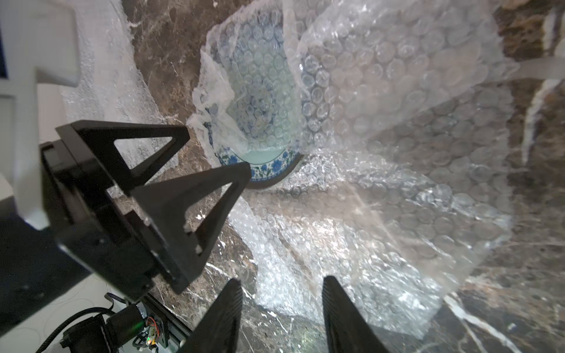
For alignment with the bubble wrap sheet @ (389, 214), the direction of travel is right.
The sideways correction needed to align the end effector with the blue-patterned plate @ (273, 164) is 1 centimeter to the left.
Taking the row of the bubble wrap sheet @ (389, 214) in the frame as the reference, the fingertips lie below it.
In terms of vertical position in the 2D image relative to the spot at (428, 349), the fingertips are further up.
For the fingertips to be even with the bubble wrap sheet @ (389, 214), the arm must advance 6 centimeters.
